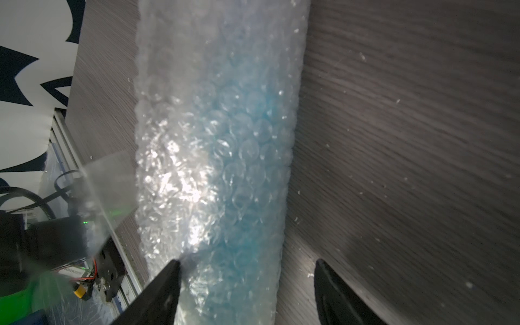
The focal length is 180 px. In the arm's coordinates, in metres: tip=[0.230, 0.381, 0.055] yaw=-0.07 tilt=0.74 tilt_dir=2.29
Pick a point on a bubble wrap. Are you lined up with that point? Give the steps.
Bubble wrap: at (221, 54)
Where the gripper would land if it went straight down: (282, 243)
Gap right in the image ≈ 0.005 m (measured in the arm's xy plane; from this camera angle, the point appears left of the landing spot)
Gap up in the image ≈ 0.089 m
Image right, in the arm's axes = (cos(yaw), sin(yaw)) = (cos(-0.07), sin(-0.07)) = (0.998, -0.070)
Image up, in the arm's axes = (-sin(yaw), cos(yaw)) = (0.070, 0.998)
Move = gap right × image right + gap up × image up = 0.005 × (0.998, -0.070) + 0.089 × (0.070, 0.998) = (0.011, 0.088) m
New position = tip + move = (0.230, 0.381) + (0.011, 0.088) = (0.241, 0.469) m
Length of the move = √(0.011² + 0.088²) = 0.089 m
Lined up (within 0.02 m)? 0.089 ≥ 0.02, so no
